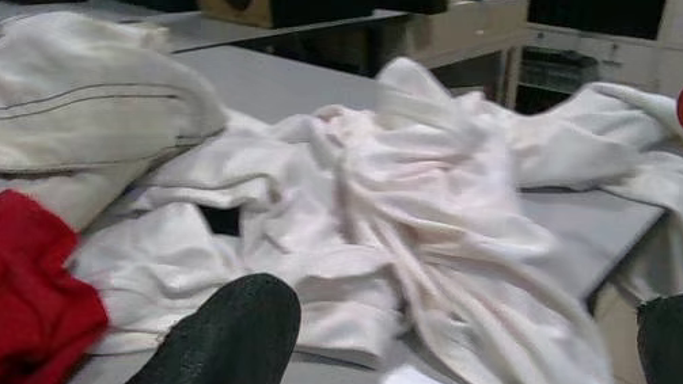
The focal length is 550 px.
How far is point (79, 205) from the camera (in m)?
0.287
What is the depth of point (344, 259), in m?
0.261
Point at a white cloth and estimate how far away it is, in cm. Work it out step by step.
Location: (87, 102)
Endpoints: (104, 22), (104, 208)
Apparent size = 208 - 22 = 186 px
Actual size ≈ 10.2 cm
Depth = focal length * actual size / apparent size = 550 * 10.2 / 186 = 30.2 cm
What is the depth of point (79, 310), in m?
0.244
